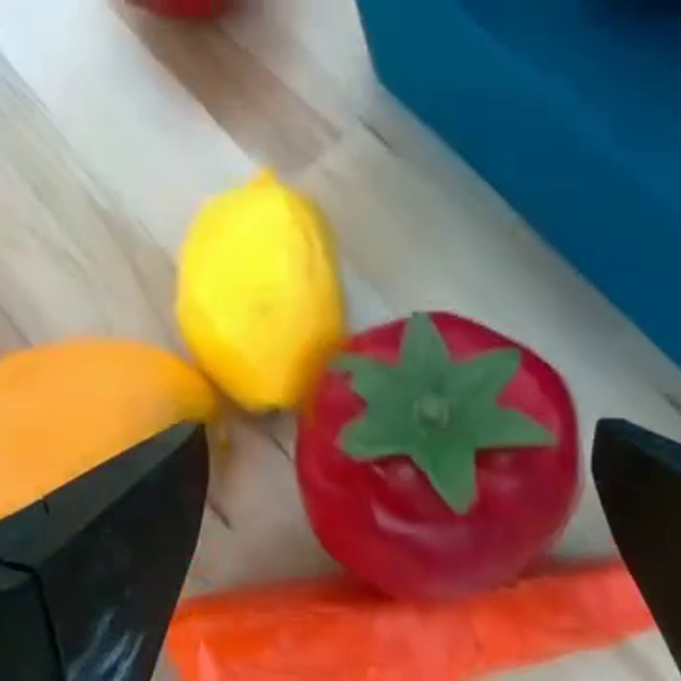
Measuring how far the lemon is from the red tomato seen at column 436, row 451, with the tape's end hooked on the lemon, which way does the tape run across the photo: left or right?
Answer: Right
If the red tomato seen at column 436, row 451 and the lemon were packed into a tray keeping their left-to-right order from the photo, which end would the red tomato seen at column 436, row 451 go in, left or right?
Answer: Right
